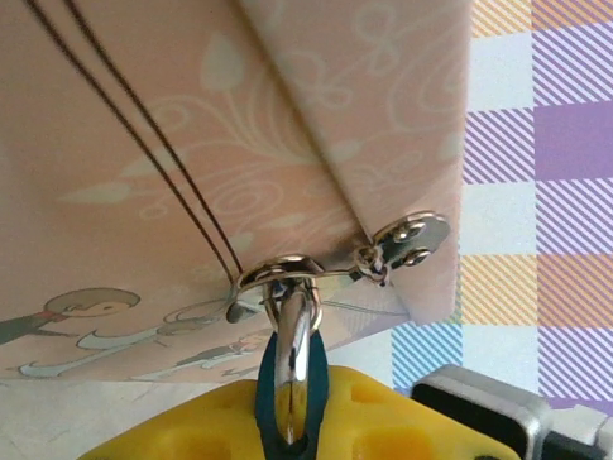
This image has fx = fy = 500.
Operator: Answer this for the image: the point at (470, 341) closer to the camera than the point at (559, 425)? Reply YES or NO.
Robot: NO.
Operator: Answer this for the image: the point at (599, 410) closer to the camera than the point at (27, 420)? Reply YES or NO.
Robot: NO.
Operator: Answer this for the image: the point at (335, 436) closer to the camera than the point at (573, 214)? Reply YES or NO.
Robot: YES.
